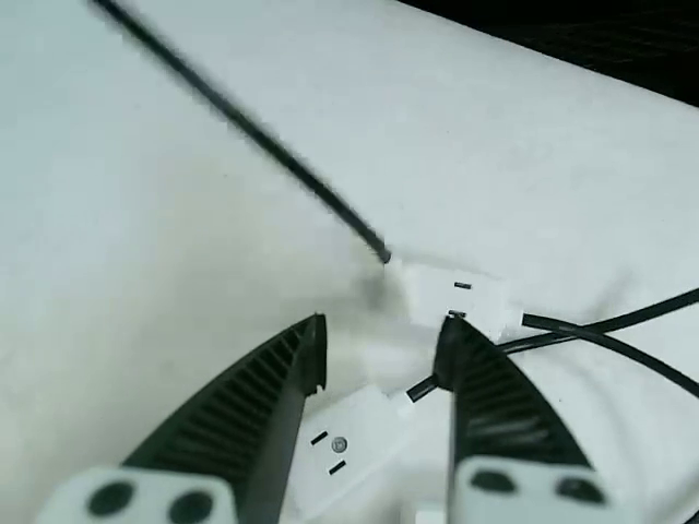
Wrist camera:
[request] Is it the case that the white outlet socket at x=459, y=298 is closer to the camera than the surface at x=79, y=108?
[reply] Yes.
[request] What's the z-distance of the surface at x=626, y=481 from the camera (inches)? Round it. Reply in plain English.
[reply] From where the picture was taken, the surface at x=626, y=481 is about 8in away.
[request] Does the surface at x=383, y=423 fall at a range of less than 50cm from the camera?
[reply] Yes.
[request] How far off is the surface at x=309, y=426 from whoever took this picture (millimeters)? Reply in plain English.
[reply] The surface at x=309, y=426 sits 204mm from the camera.
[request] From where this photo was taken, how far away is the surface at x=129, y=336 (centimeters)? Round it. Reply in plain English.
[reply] From where the picture was taken, the surface at x=129, y=336 is about 22cm away.
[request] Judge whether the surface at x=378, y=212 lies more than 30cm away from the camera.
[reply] No.
